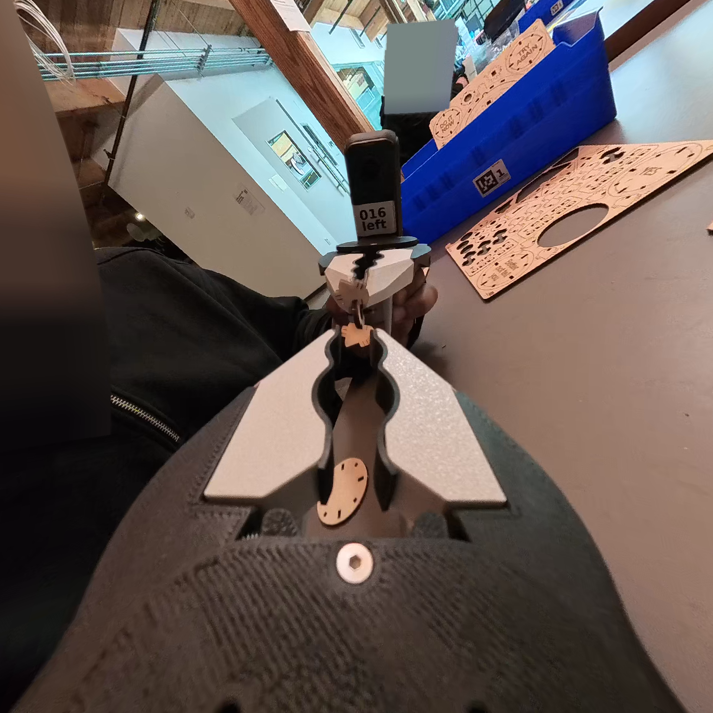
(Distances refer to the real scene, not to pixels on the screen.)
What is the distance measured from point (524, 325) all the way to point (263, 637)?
0.785 ft

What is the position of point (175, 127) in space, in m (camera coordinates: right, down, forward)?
(-2.188, -2.756, 3.607)

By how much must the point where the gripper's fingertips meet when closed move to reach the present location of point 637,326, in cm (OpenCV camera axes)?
(15.6, -0.2, 1.3)

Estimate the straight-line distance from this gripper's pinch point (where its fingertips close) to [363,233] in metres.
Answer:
0.175

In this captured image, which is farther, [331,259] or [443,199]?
[443,199]

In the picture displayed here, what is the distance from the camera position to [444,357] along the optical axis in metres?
0.267

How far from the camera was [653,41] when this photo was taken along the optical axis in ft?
1.382

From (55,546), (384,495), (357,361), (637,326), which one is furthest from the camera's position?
(357,361)

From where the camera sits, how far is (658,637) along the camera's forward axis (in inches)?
3.72

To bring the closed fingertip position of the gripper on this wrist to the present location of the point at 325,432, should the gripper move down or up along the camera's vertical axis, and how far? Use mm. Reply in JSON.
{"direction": "down", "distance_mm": 35}

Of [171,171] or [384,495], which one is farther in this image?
[171,171]

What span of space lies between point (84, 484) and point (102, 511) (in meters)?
0.024

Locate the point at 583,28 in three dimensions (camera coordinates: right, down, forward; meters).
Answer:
(0.260, -0.376, 0.343)

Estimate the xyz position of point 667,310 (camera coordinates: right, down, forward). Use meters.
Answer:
(0.167, -0.025, 0.161)

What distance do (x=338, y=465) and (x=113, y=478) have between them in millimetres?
174

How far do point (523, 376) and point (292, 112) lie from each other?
6.071m

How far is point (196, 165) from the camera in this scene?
12.592 feet

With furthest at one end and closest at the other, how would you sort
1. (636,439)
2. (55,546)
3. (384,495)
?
1. (55,546)
2. (636,439)
3. (384,495)

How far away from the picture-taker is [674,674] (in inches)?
3.48

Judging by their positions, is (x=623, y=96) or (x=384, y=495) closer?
(x=384, y=495)

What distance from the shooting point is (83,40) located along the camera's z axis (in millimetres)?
2886

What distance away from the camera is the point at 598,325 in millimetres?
183

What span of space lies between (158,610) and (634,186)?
0.363 metres

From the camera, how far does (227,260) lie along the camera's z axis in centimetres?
462.9

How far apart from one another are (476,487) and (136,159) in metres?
5.481

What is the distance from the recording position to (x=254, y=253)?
446.3 centimetres

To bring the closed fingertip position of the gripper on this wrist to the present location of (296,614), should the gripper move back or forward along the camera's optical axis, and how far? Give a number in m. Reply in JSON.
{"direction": "back", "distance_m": 0.108}
